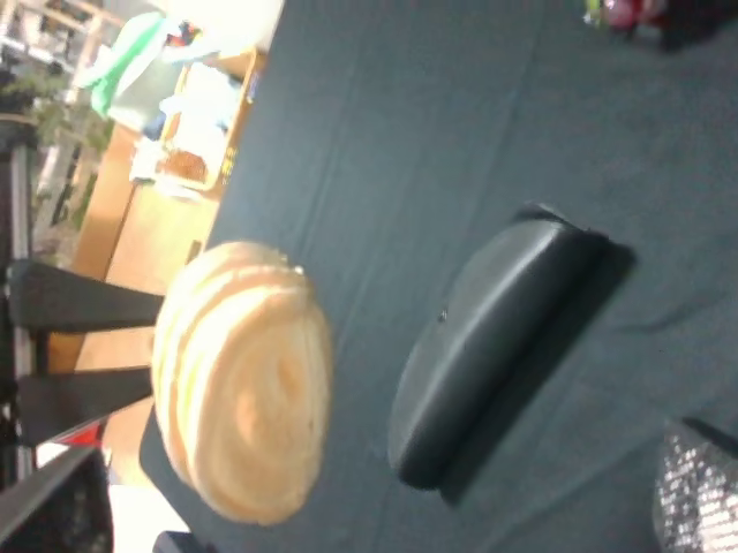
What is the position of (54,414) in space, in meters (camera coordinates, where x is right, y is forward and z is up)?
(-0.117, 0.262, -0.050)

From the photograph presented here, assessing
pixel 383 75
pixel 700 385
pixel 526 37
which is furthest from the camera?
pixel 383 75

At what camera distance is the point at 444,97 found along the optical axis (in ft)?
1.72

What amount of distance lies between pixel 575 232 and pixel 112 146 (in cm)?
392.5

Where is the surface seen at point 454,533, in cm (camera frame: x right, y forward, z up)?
(4.7, 40.1, -14.5)

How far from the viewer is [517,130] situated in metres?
0.45

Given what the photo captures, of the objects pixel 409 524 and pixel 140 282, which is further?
pixel 140 282

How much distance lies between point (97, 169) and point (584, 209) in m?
4.06

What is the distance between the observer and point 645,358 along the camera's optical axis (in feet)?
1.13

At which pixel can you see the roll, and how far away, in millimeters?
(242, 379), 161 millimeters

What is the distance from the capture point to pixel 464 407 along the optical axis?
391 mm

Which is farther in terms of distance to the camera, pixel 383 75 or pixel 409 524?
pixel 383 75

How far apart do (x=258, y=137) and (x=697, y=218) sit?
1.714 feet

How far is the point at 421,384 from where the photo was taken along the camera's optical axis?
406 millimetres

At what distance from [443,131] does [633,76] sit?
0.15 meters

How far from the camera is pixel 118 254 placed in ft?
11.75

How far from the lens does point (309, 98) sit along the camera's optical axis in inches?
27.63

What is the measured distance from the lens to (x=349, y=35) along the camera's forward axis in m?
0.67
